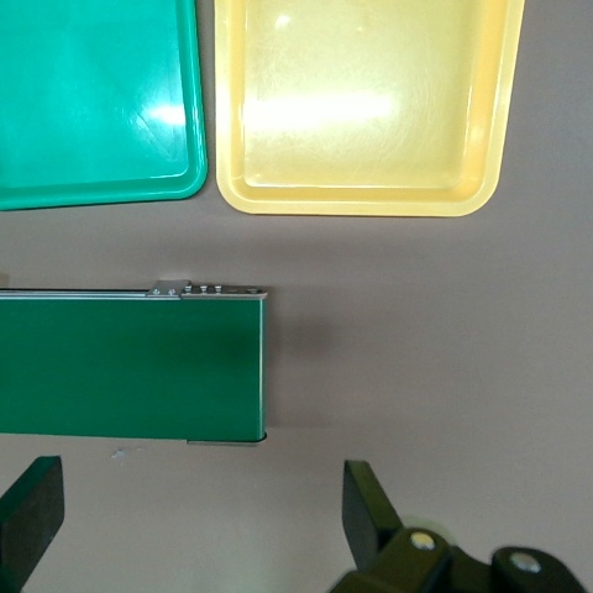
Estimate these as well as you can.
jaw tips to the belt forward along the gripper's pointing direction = 31.3 centimeters.
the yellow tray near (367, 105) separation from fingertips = 40.6 centimeters.
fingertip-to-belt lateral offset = Left: 13.9 centimeters.
